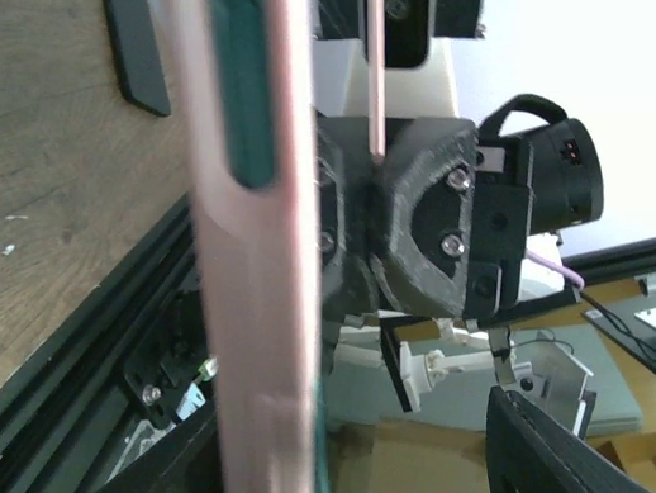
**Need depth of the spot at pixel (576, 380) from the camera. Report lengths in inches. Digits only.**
27.9

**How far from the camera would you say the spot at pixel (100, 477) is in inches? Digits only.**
13.9

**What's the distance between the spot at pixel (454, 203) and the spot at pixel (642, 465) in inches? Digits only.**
162.4

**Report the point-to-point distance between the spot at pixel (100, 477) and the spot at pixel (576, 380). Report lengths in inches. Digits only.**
25.0

